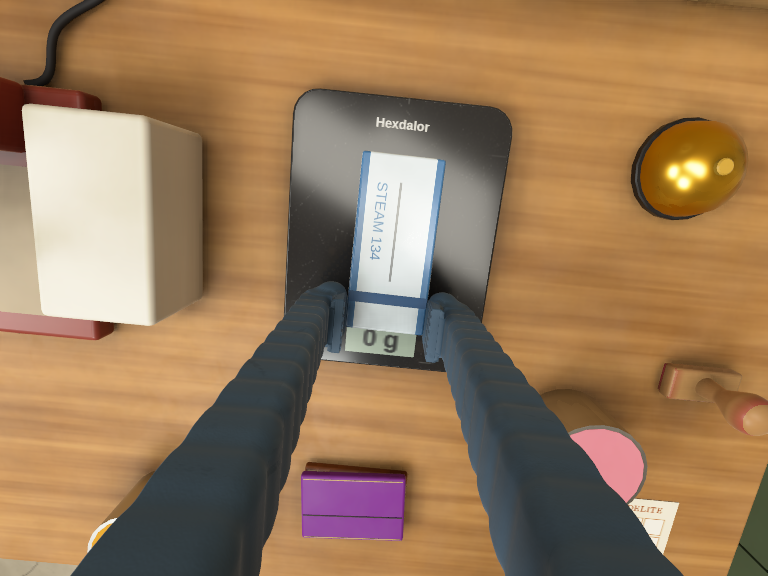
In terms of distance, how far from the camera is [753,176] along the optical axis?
0.327 m

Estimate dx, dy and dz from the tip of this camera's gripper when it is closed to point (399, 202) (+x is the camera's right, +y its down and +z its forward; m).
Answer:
(0.010, -0.086, -0.016)

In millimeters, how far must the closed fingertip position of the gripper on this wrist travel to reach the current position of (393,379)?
93

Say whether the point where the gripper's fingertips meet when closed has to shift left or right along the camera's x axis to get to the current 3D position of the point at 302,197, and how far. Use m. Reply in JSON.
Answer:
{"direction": "left", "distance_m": 0.066}

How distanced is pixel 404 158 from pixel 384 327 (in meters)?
0.124

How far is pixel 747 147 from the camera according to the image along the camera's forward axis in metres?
0.322

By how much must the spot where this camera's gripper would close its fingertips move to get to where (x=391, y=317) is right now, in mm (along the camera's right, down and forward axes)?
(5, -2, -2)

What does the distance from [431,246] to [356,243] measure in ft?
0.180

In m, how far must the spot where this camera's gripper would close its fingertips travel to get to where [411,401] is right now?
0.114

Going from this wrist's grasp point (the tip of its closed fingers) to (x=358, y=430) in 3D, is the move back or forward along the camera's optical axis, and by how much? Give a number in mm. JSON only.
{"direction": "forward", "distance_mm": 82}

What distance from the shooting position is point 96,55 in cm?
31.2

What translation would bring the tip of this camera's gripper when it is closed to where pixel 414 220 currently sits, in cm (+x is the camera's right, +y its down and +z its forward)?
(2.1, -7.3, -1.4)

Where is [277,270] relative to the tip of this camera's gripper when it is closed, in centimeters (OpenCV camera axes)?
(-9.4, -4.0, 4.7)

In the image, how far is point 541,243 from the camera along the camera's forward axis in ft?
1.120

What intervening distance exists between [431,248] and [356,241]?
55 mm

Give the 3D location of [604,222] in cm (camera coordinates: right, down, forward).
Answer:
(18.7, -5.5, 33.7)

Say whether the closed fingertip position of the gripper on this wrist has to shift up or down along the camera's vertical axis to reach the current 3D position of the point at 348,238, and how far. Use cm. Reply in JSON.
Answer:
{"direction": "up", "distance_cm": 6.5}

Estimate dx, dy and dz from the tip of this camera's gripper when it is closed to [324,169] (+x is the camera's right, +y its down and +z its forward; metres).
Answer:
(-0.048, -0.117, 0.010)

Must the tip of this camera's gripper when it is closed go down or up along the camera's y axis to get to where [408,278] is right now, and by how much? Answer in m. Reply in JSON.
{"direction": "up", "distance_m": 0.031}

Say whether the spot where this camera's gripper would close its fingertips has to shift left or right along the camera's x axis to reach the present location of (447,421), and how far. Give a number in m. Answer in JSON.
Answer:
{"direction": "right", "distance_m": 0.060}
